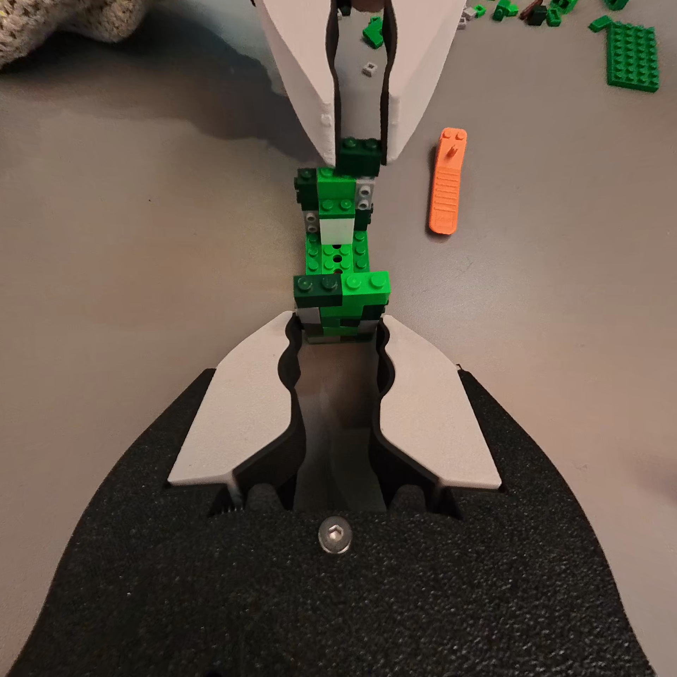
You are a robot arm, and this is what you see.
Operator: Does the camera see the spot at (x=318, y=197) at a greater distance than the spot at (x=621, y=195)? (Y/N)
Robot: N
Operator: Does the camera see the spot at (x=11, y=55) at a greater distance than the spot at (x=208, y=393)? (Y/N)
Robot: Y
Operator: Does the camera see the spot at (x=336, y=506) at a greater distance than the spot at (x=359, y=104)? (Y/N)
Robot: N
